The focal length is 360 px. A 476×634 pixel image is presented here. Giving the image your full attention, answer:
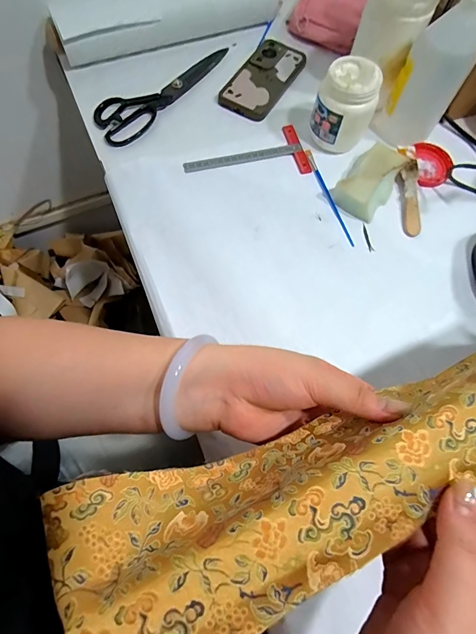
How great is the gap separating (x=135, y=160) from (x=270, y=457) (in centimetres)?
42.5

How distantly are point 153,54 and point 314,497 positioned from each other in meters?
0.675

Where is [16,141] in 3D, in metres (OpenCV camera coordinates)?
(-0.404, -0.320, 0.664)

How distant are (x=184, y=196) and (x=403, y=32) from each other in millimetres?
346

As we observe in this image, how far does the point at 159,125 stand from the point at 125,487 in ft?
1.599

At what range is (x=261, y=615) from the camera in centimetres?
18.2

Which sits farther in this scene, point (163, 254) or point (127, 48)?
point (127, 48)

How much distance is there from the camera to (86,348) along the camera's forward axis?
0.295 m

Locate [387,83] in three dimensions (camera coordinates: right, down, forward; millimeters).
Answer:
(210, -328, 511)

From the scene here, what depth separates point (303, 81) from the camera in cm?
56.5

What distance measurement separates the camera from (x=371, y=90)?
439 millimetres

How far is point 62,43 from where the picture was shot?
0.508m

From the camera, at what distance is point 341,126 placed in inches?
18.58

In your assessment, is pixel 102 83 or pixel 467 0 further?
pixel 102 83

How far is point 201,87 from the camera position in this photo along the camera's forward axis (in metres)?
0.558

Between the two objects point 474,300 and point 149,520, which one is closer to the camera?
point 149,520

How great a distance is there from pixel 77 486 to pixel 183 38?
0.657m

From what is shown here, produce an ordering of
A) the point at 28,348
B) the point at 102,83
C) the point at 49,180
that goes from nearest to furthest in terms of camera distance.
the point at 28,348 → the point at 102,83 → the point at 49,180

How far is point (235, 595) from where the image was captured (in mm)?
181

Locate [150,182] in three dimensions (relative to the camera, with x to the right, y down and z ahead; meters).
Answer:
(-0.115, -0.177, 0.476)

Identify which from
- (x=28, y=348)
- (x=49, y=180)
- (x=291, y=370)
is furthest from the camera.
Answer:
(x=49, y=180)

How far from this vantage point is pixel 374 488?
20.0 cm

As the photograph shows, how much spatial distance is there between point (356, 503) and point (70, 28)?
0.637 meters
